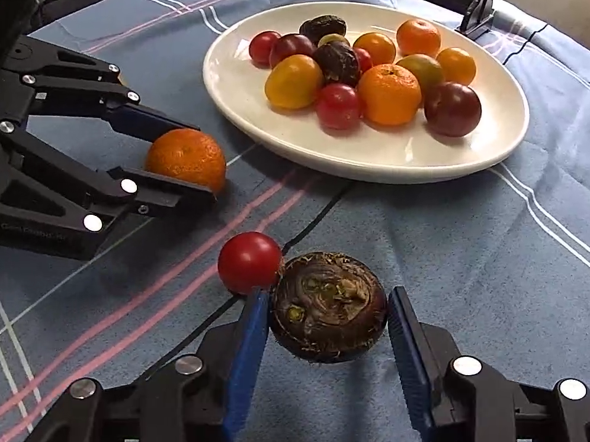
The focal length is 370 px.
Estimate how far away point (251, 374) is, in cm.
8.5
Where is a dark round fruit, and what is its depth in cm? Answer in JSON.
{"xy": [328, 302], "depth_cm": 11.6}
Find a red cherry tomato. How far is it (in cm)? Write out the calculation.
Position in the image: (249, 260)
Endpoints: (218, 272), (281, 251)
Size in the image = √((281 − 218)² + (272 − 251)²) = 66 px
True size ≈ 3.0 cm
Distance = focal length × true size / size in the image = 370 × 3.0 / 66 = 16.8 cm
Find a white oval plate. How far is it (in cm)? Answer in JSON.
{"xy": [391, 155], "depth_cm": 23.4}
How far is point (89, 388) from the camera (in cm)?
6.1
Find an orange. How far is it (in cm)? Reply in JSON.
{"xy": [190, 155], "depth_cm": 17.1}
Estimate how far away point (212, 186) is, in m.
0.178
